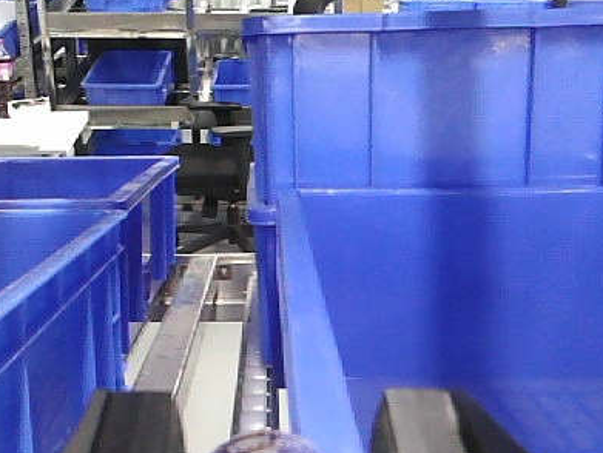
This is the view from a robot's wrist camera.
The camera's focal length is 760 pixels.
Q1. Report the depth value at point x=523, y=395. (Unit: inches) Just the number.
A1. 24.4

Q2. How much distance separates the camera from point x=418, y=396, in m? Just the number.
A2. 0.112

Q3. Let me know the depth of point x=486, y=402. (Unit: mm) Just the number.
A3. 609

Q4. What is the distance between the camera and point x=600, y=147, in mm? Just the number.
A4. 661

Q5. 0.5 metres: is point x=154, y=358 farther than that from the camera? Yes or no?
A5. Yes.

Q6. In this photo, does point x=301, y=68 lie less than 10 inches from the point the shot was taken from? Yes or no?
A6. No.

